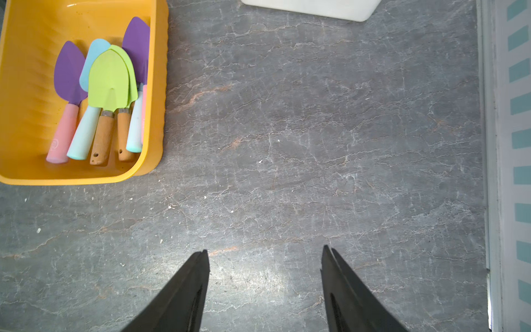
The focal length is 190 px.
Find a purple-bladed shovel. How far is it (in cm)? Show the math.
Location: (70, 59)
Edges: (63, 162), (74, 44)
Size in the image = √((74 - 63)² + (162 - 44)²) = 119 px
Physical size ≈ 20.8 cm
Distance from the camera = focal length × physical size / size in the image = 190 × 20.8 / 119 = 33.2 cm
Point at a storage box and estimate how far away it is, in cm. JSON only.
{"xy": [41, 23], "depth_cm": 33.6}
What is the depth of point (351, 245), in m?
0.309
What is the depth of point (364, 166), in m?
0.324
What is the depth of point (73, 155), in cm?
31.0
